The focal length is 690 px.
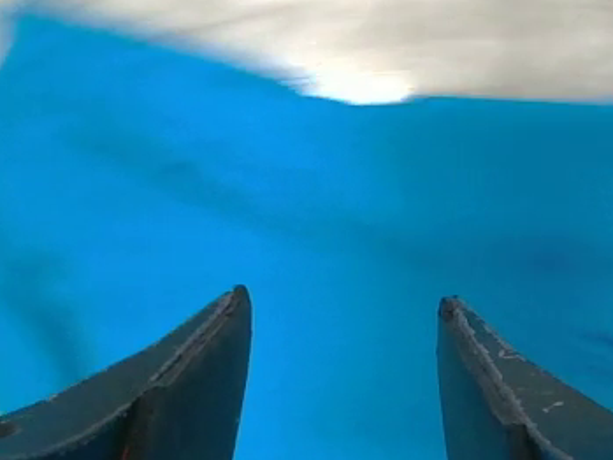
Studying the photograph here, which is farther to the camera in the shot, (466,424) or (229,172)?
(229,172)

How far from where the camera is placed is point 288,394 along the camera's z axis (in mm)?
254

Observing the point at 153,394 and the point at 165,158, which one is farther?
the point at 165,158

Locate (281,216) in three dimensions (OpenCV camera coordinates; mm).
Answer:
(-8, -5, 245)

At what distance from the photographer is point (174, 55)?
24.6cm

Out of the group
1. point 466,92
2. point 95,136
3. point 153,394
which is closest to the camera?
point 153,394

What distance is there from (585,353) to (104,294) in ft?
0.578

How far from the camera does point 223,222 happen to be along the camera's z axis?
249mm

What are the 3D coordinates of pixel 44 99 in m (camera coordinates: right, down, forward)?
(-0.093, -0.047, 0.255)

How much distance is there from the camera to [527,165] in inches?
9.03

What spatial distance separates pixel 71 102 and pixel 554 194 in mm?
173

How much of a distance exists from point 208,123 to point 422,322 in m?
0.103

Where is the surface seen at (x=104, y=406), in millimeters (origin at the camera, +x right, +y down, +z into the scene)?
(-25, 22, 87)

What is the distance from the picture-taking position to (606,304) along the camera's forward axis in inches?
9.11

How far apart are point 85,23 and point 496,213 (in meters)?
0.159

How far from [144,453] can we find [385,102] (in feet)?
0.569

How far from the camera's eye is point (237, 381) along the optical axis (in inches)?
5.48

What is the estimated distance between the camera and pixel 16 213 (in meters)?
0.263

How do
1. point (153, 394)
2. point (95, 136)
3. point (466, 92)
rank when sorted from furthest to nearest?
point (95, 136) > point (466, 92) > point (153, 394)

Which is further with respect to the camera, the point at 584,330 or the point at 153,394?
the point at 584,330

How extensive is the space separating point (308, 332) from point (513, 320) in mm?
73

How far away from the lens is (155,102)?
0.815 ft

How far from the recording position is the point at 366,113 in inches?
9.30
